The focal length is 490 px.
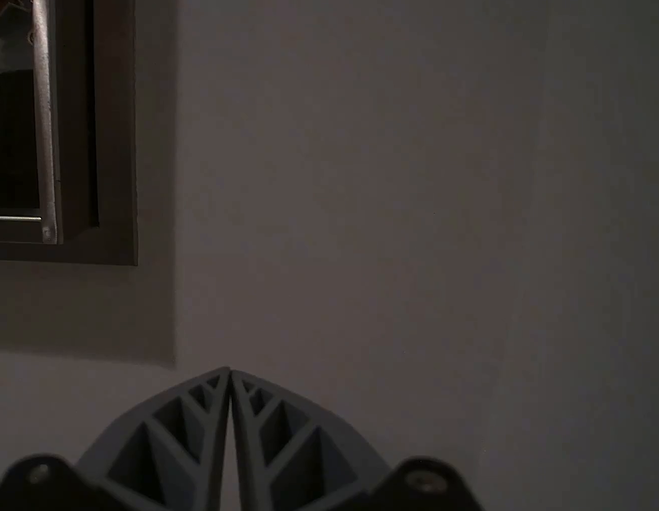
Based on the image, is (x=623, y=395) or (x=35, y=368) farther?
(x=623, y=395)

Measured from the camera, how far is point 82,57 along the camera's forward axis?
0.248m

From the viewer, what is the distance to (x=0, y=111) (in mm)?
223

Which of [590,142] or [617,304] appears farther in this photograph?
[617,304]

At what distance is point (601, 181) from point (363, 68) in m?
0.169

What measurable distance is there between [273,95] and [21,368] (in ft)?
0.837

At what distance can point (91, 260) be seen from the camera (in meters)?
0.285

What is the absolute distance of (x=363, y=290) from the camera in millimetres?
323

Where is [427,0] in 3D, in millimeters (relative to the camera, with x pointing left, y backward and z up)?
(-60, -283, 148)

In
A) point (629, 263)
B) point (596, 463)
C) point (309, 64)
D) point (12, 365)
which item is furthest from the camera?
point (596, 463)

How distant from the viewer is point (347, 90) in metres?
0.290

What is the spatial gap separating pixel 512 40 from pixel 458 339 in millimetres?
190

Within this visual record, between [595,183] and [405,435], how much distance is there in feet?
0.687

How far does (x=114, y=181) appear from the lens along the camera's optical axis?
277 mm

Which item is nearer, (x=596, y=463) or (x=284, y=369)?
(x=284, y=369)

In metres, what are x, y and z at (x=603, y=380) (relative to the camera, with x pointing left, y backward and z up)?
(-0.197, -0.358, -0.088)

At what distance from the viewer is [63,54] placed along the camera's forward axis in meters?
0.222

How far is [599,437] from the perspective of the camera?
0.370 meters

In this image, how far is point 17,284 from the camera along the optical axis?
0.958 ft

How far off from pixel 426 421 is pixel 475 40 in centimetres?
25.1

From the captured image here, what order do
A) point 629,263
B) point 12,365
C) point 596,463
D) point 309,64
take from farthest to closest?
point 596,463, point 629,263, point 12,365, point 309,64

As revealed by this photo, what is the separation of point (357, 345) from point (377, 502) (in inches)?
10.27

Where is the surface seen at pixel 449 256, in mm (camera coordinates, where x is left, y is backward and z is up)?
(-77, -324, -1)
